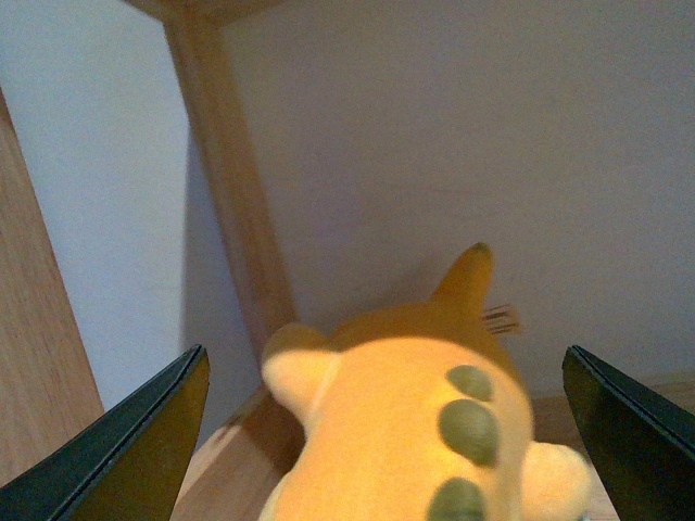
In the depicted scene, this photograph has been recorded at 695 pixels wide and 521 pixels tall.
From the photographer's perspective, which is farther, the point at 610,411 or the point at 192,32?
the point at 192,32

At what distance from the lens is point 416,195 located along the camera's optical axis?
1.158 feet

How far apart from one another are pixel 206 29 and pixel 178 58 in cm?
4.4

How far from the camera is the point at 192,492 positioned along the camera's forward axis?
22.3 cm

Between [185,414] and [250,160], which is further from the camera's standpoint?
[250,160]

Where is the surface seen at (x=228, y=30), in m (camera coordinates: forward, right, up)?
(0.366, -0.101, 0.200)

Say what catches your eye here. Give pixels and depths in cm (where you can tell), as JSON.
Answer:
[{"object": "orange-yellow plush animal", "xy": [402, 424], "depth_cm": 15.0}, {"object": "light wooden shelf board", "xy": [229, 468], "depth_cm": 25.4}, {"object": "plain pale wall", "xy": [456, 142]}, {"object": "wooden upright post", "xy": [234, 207], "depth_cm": 34.7}]

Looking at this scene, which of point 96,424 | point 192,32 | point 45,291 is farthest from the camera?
point 192,32

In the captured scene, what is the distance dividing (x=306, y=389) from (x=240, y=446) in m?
0.103

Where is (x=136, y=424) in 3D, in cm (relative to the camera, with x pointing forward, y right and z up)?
(7.3, -3.6, -2.7)

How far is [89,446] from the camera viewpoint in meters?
0.068

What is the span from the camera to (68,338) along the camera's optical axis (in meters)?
0.173

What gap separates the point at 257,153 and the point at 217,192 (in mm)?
65

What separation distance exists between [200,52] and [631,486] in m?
0.374

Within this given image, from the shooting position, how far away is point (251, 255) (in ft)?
1.174

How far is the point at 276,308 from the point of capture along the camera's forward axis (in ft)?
1.233

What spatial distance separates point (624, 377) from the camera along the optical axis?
0.281 ft

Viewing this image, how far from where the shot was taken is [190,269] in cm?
43.2
